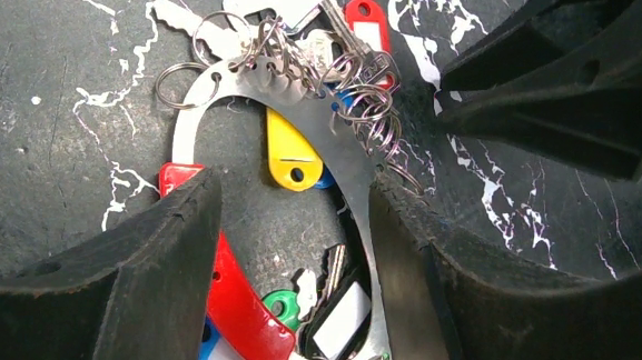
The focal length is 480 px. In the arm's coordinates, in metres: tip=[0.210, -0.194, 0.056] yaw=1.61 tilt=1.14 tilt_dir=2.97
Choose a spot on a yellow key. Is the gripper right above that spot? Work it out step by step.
Yellow key: pixel (294, 159)
Going straight down, the gripper lands at: (247, 191)
Error right in the image ≈ 0.015 m
Error up in the image ≈ 0.012 m
Image right, in the arm's axes = (cos(yaw), sin(yaw)) = (cos(1.61), sin(1.61)) = (-0.039, 0.999)
Image up, in the arm's axes = (-sin(yaw), cos(yaw)) = (-0.999, -0.039)
Move = error right · image right + error up · image up = 0.015 · (-0.039, 0.999) + 0.012 · (-0.999, -0.039) = (-0.013, 0.015) m
Target = tip + move = (0.210, -0.194) + (-0.013, 0.015) = (0.197, -0.179) m
Distance to move = √((-0.013)² + 0.015²) = 0.01985 m
Lined up (within 0.02 m)? 0.01985 < 0.02, so yes
